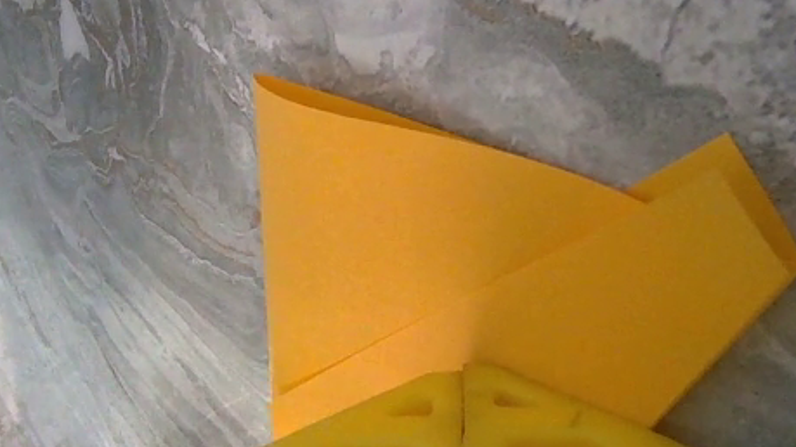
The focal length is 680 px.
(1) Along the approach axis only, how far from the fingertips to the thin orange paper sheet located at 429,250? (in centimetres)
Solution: 0.9 centimetres from the fingertips.
